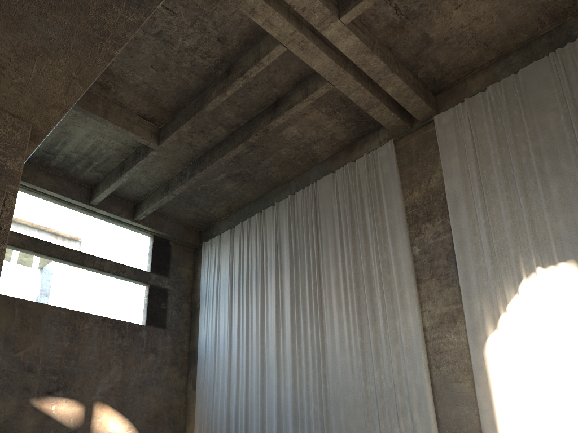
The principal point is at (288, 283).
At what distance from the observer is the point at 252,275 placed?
14.5 m

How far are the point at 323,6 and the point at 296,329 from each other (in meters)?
7.20

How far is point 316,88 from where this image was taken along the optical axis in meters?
10.7

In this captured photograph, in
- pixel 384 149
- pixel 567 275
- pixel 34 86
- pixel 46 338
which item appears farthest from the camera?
pixel 46 338

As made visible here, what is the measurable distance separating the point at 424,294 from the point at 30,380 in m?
9.78

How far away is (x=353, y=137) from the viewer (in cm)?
1295

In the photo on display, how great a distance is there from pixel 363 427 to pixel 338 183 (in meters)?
6.17

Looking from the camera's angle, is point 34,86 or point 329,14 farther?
point 329,14

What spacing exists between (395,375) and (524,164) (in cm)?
483

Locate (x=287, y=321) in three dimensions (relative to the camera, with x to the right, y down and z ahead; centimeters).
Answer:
(-5, 99, 1301)

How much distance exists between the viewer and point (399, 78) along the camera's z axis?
10.4m

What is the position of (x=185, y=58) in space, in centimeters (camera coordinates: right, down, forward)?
(-217, -474, 1043)

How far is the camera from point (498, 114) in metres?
10.1

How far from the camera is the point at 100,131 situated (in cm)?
1248

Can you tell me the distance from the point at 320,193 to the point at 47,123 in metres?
9.71

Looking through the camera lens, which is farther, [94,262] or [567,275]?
[94,262]

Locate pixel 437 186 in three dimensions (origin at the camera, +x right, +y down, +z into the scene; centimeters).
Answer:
(328, -215, 1094)

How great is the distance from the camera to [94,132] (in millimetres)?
12517

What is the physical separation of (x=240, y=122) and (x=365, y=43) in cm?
386

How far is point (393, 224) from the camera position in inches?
446

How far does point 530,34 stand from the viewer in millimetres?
10085

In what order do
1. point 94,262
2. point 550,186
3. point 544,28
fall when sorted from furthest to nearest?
point 94,262, point 544,28, point 550,186
